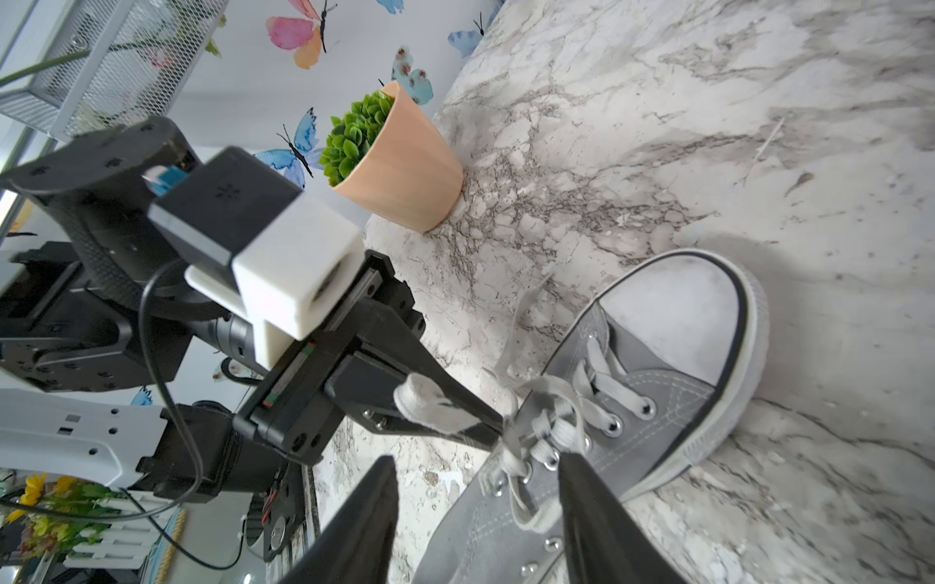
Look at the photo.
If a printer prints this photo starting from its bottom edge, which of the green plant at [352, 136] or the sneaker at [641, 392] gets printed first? The sneaker.
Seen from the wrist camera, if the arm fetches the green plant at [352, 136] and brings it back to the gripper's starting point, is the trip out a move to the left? Yes.
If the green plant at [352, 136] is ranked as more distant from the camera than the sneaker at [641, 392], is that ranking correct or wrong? Correct.
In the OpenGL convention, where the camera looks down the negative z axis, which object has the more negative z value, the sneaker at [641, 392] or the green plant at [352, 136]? The green plant.
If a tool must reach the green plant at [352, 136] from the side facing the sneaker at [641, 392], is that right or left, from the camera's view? Right.
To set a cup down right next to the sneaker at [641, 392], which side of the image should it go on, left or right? Right.
